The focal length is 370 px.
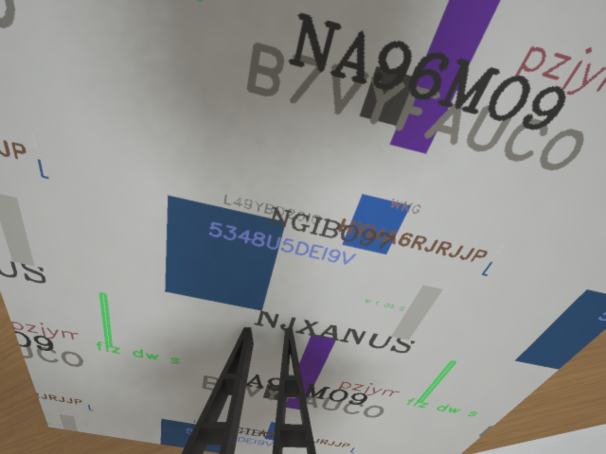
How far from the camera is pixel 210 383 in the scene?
0.161 m

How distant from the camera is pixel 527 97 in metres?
0.084

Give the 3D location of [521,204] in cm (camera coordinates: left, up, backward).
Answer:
(-6.0, 0.6, -10.1)

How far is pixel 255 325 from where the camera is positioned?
137 mm

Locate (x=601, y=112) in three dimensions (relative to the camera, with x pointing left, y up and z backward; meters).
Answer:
(-0.069, 0.027, -0.085)

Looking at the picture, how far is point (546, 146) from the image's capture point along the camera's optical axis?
0.298ft

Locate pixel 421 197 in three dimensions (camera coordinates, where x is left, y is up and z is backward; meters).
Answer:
(-0.033, 0.008, -0.101)

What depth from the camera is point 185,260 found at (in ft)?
0.390

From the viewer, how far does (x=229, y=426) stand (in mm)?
105

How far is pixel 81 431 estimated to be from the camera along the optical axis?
194mm

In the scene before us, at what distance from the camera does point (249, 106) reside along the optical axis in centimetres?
8.8

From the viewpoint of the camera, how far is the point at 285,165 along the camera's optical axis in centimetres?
9.7
